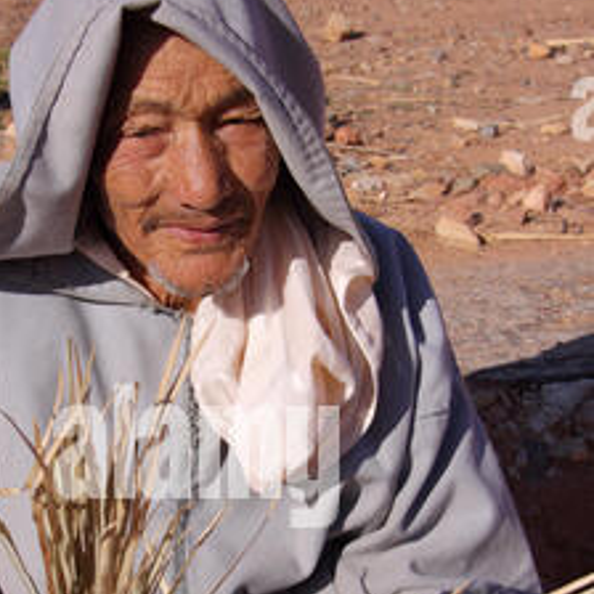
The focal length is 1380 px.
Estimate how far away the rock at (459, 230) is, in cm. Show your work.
Edges: (434, 223), (483, 246)
Real size ≈ 21.3 cm
Size in pixels = √((483 − 434)² + (246 − 223)²) = 54 px
Distance from the camera = focal length × real size ÷ size in pixels = 1380 × 21.3 ÷ 54 = 544.3 cm
